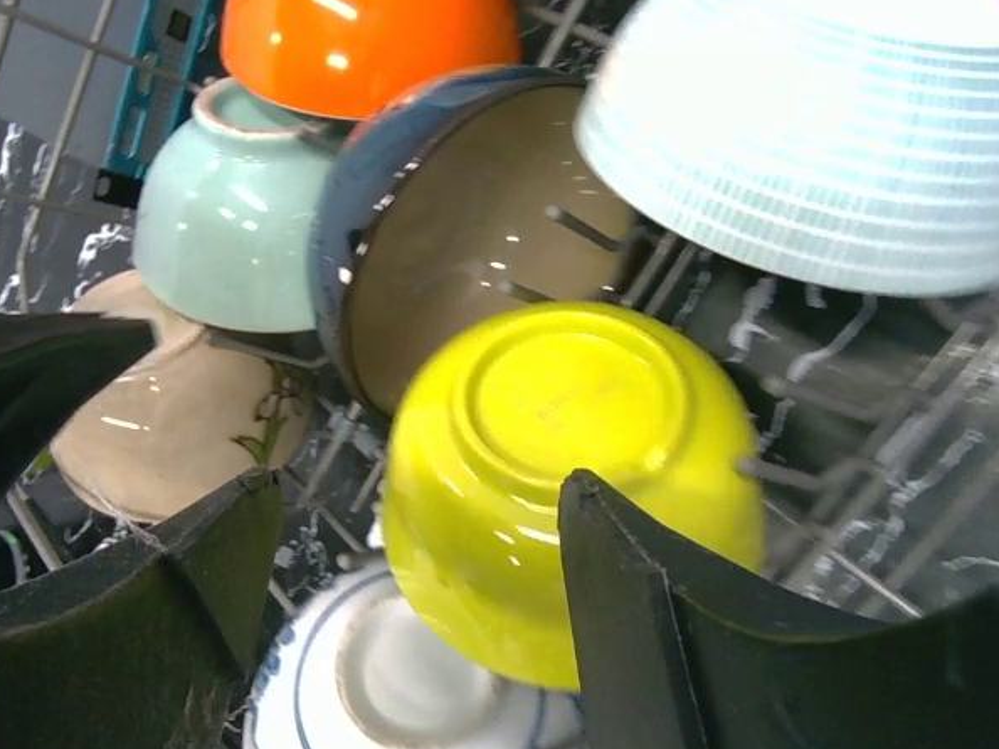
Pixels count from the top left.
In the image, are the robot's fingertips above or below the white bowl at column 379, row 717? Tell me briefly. The robot's fingertips appear above the white bowl at column 379, row 717 in the image.
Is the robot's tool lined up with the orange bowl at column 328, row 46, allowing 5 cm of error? yes
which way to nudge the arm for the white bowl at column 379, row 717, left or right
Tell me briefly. Should be left.
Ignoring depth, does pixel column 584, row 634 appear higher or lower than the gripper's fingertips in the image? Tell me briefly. Pixel column 584, row 634 is lower in the image.
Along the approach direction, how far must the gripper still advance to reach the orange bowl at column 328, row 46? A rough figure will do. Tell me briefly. Approximately 16 cm.
